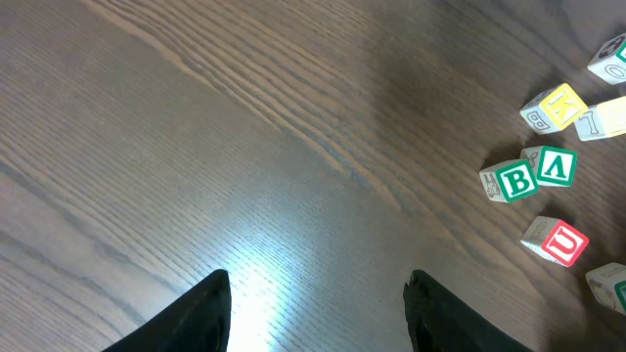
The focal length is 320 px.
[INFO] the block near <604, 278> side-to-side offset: right 255 mm
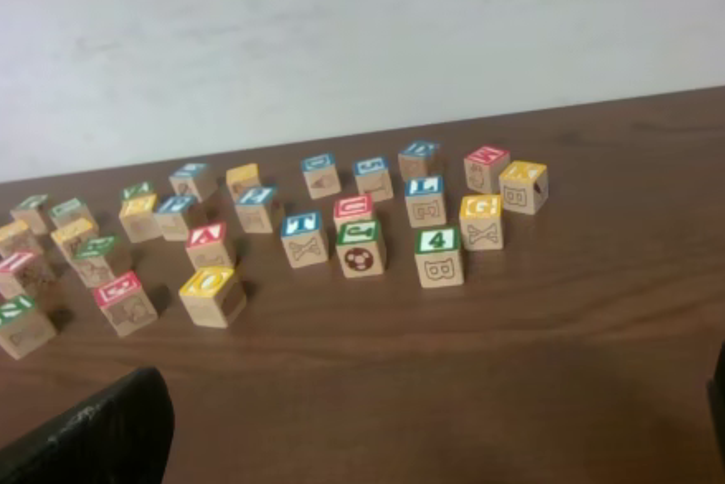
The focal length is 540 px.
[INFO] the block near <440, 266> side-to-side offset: right 8 mm
